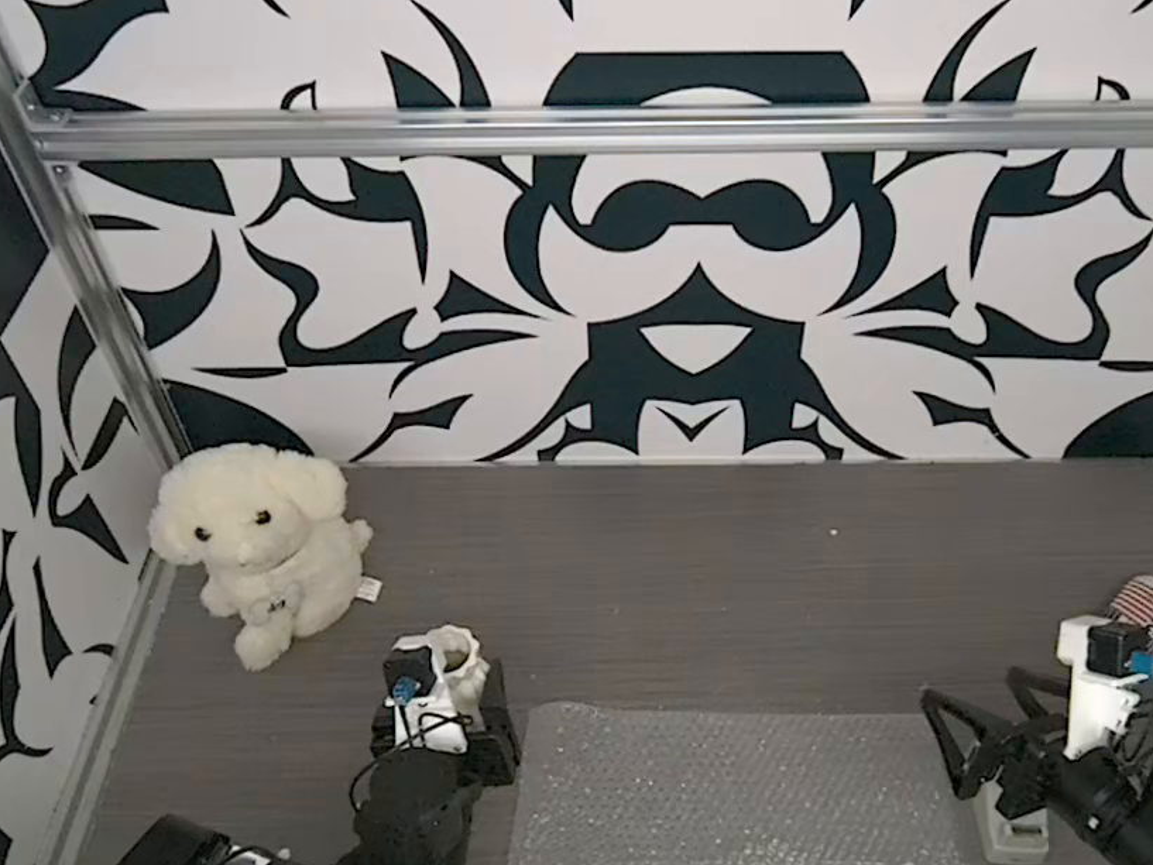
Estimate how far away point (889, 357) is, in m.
1.166
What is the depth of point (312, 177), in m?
0.991
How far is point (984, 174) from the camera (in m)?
1.005
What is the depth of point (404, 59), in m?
0.912
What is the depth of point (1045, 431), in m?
1.247
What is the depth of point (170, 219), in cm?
102.5
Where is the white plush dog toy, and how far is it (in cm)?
(271, 538), 95.0 cm
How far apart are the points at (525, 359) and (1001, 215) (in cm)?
50.5
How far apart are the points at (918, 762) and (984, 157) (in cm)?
56.3
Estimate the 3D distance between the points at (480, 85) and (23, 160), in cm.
41.2
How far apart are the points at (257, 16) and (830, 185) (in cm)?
51.8
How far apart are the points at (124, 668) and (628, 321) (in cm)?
64.3
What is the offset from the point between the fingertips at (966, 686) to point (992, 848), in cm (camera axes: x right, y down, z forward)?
5.8, 15.2, 11.7
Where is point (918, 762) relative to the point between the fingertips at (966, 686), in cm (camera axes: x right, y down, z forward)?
1.0, 8.9, 18.1
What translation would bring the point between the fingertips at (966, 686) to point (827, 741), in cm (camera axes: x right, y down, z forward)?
-7.1, 7.2, 19.8
